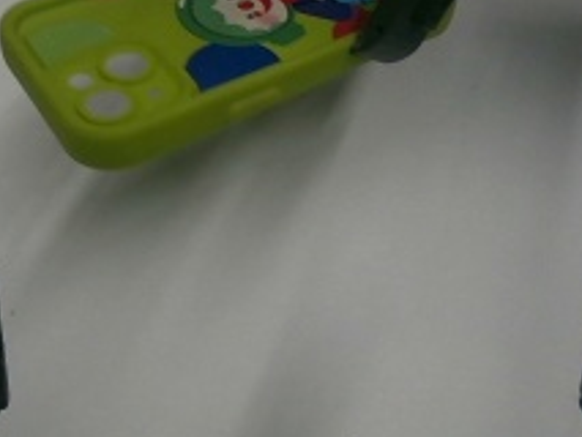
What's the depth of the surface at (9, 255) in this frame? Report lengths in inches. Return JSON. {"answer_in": 8.2}
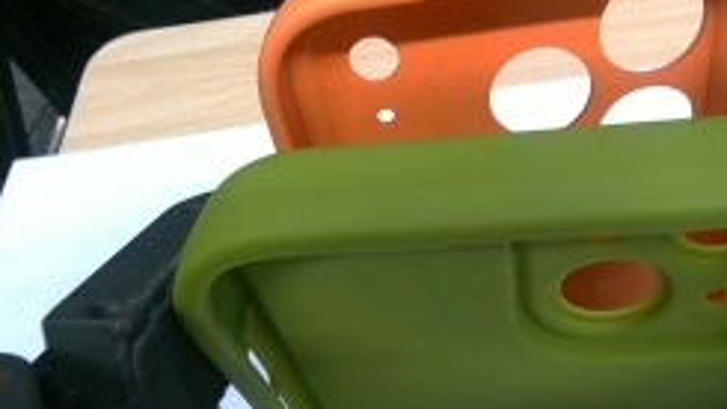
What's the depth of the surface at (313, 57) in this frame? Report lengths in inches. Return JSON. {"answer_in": 3.1}
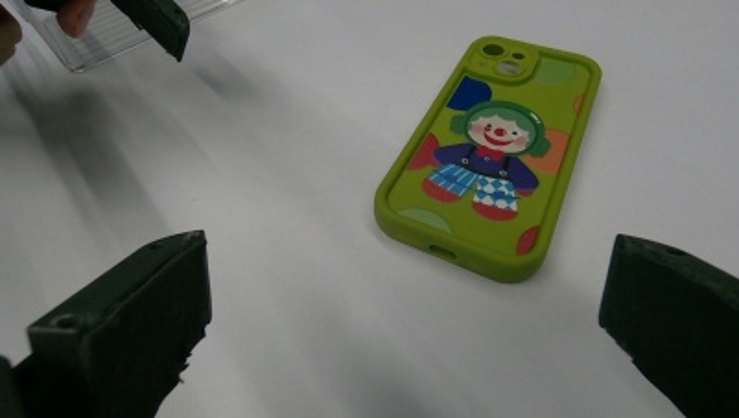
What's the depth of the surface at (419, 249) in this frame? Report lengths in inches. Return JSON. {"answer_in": 6.9}
